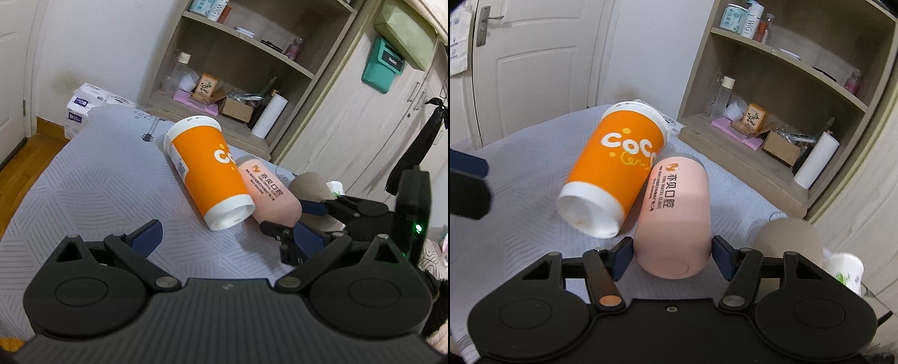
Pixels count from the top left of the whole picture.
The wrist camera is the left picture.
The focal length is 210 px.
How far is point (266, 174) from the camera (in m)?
0.29
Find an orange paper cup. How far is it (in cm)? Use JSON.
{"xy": [207, 171], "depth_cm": 23.8}
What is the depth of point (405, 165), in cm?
62.6
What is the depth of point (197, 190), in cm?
24.0
